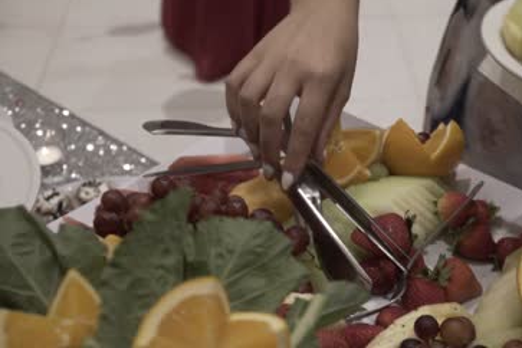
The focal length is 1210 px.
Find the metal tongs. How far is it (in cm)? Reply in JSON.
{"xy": [312, 213], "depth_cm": 101.2}
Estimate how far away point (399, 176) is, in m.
1.121
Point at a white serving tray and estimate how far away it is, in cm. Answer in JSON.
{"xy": [498, 193], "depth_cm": 113.1}
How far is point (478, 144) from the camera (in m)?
1.269
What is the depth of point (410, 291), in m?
1.004
